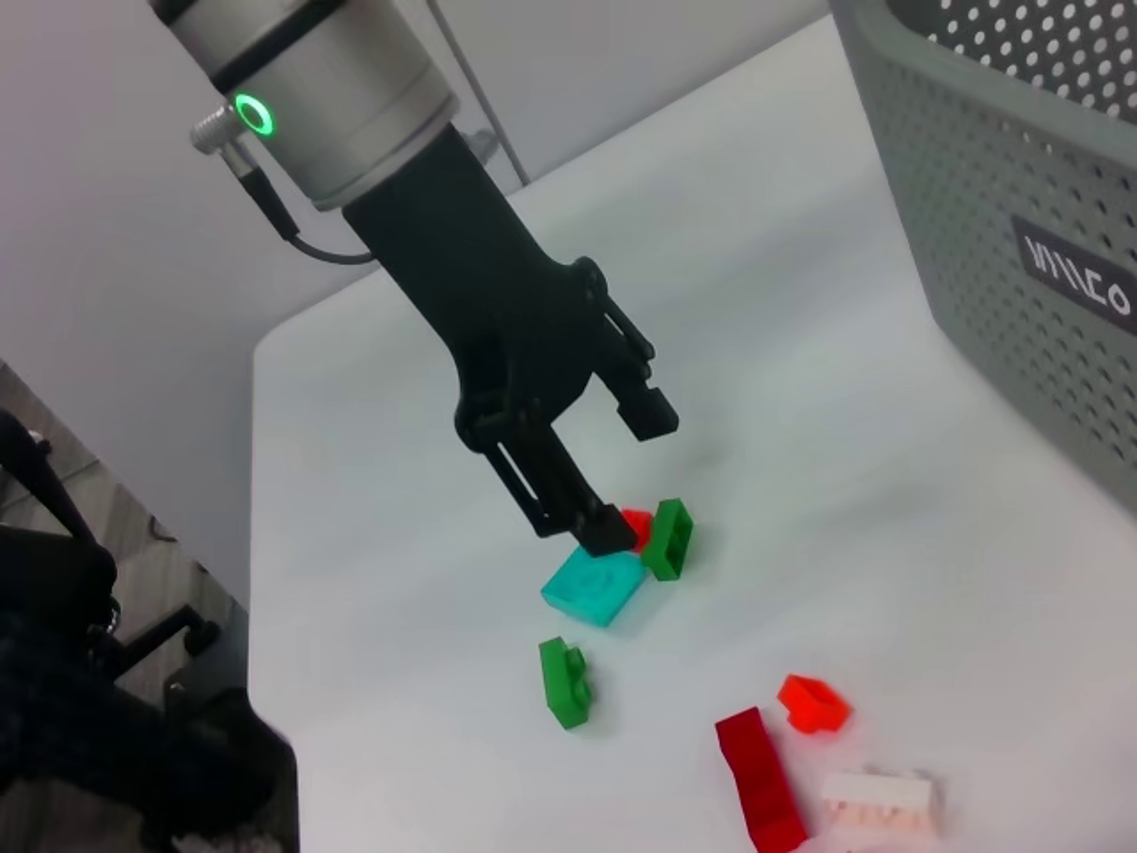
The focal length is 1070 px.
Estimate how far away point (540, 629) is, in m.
0.43
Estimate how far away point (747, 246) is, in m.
0.58
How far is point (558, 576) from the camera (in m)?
0.43
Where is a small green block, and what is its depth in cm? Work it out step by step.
Location: (672, 525)
Endpoints: (657, 577), (679, 500)
Size in pixels = sqrt((679 - 657)^2 + (577 - 500)^2) = 80 px
Real size ≈ 3.2 cm
Depth = focal length * real size / size in pixels = 1070 * 3.2 / 80 = 42.8 cm
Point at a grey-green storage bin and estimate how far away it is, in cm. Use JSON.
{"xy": [1001, 102], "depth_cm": 27.4}
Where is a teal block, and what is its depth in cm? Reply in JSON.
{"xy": [590, 587], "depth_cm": 42.3}
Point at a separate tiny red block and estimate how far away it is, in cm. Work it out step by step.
Location: (814, 706)
Endpoints: (791, 724), (829, 686)
Size in pixels = sqrt((829 - 791)^2 + (724 - 686)^2) = 54 px
Real size ≈ 1.7 cm
Depth = focal length * real size / size in pixels = 1070 * 1.7 / 54 = 33.7 cm
